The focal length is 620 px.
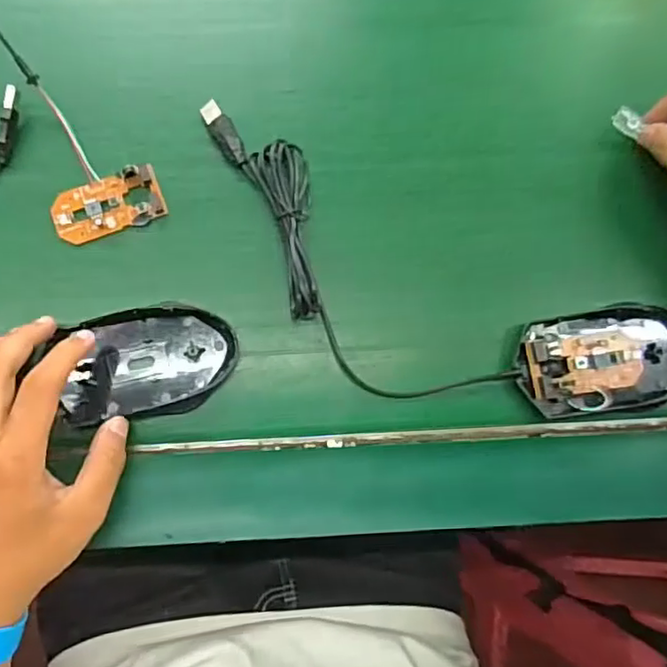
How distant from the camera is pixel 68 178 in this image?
38.2 cm

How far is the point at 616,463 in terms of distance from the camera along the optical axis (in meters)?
0.397

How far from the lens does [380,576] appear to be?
536 mm

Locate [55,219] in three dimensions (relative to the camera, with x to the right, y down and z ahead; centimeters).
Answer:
(-17.5, -7.1, 37.0)

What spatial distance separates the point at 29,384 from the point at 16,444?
30mm

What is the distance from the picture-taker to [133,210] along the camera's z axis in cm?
37.9

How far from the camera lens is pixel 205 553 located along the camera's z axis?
0.504 m

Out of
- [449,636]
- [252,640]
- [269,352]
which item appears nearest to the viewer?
[269,352]

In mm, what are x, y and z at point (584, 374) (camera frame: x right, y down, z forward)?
(150, 25, 397)

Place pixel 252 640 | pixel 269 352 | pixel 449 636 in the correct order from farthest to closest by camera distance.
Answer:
pixel 449 636 → pixel 252 640 → pixel 269 352

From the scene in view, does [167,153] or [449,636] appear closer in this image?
[167,153]

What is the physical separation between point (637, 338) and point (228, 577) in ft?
1.145

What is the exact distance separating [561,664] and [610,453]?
0.536 metres

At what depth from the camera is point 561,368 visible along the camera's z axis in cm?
39.6

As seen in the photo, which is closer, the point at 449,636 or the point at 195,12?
the point at 195,12

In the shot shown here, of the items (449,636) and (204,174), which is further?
(449,636)

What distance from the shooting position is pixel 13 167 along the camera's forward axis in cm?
37.8

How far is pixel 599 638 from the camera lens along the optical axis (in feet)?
2.457

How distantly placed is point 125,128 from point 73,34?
0.237 ft

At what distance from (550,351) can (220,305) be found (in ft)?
0.677

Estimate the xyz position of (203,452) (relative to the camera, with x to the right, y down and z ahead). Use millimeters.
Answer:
(-80, 72, 364)

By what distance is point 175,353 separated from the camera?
14.46 inches

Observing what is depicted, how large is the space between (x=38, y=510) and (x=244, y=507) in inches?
4.58
